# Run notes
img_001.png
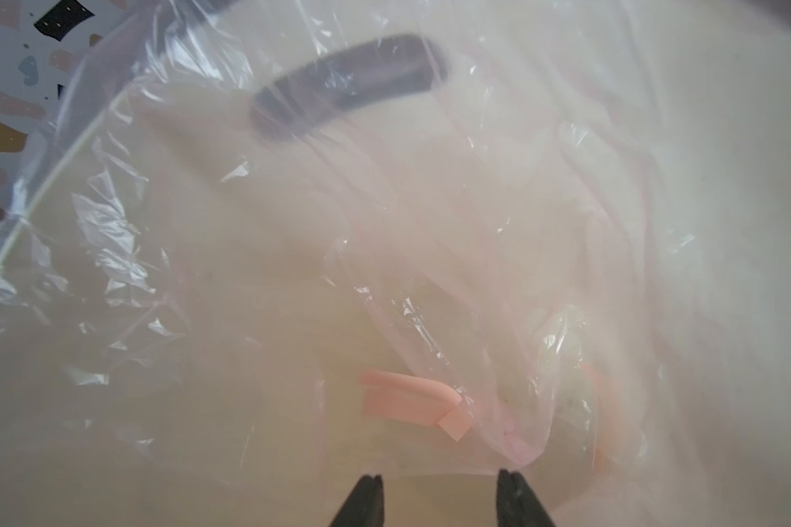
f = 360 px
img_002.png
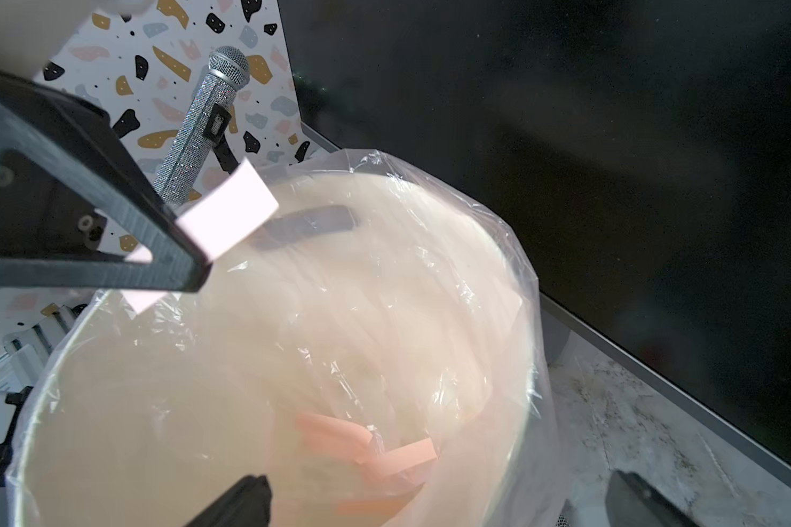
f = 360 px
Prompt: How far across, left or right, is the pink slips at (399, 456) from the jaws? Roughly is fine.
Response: 5 cm to the left.

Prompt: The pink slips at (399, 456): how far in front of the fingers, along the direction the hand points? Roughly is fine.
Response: 19 cm.

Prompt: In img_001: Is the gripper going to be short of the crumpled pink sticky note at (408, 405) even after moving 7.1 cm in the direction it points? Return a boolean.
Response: True

